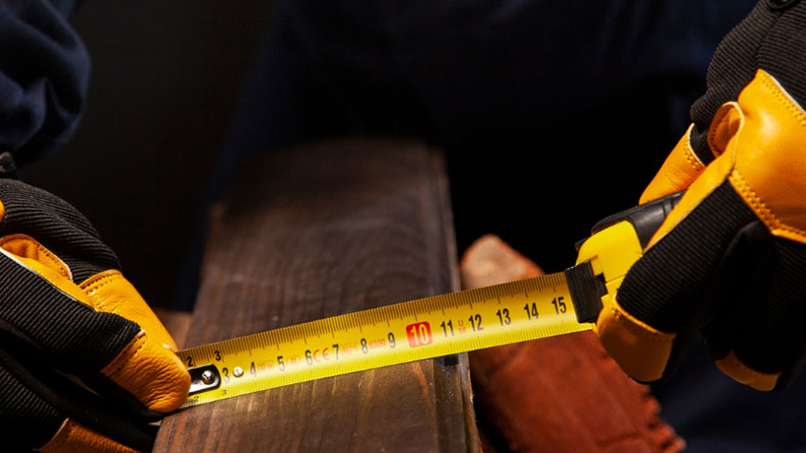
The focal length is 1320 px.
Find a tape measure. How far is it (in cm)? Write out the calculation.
Pixel: (433, 319)
Edge pixels: (190, 391), (671, 208)
Span in pixels = √((671 − 190)² + (391 − 208)²) = 515 px
Real span ≈ 18.4 cm
Distance = focal length × real span ÷ span in pixels = 1320 × 18.4 ÷ 515 = 47.2 cm
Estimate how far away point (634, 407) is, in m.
0.562
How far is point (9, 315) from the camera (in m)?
0.440
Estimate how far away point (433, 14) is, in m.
0.676
